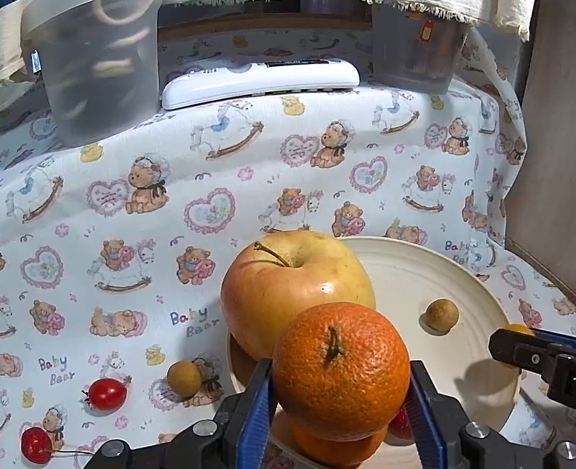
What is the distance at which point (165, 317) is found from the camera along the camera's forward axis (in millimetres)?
236

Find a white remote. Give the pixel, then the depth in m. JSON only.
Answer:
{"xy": [260, 82], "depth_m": 0.202}

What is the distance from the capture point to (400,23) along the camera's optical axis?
0.702 feet

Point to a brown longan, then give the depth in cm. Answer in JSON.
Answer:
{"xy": [441, 315], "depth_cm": 20.1}

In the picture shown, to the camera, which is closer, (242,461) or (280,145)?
(242,461)

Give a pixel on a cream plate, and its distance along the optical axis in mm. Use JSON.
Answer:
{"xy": [407, 269], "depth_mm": 256}

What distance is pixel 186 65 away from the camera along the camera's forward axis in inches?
10.54

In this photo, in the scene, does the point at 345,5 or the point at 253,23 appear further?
the point at 345,5

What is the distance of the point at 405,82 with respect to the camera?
244 mm

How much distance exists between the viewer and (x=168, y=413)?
17.6 cm

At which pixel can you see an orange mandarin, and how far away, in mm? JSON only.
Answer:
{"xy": [340, 370], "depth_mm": 89}

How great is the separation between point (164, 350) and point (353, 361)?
0.176 metres

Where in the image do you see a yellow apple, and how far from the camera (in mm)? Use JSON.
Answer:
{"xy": [295, 290], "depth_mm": 155}

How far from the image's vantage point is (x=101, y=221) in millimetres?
187

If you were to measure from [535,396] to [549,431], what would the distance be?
0.030m

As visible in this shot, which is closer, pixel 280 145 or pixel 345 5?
pixel 280 145

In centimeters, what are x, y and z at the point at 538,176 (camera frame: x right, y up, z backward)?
(26.2, 7.5, -26.7)

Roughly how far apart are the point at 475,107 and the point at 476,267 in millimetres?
172

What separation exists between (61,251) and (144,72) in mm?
126

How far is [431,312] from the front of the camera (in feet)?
0.679

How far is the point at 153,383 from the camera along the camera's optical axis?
19.5 centimetres

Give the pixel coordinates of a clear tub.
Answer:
(96, 53)

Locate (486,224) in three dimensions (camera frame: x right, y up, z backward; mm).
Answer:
(233, 19, -331)
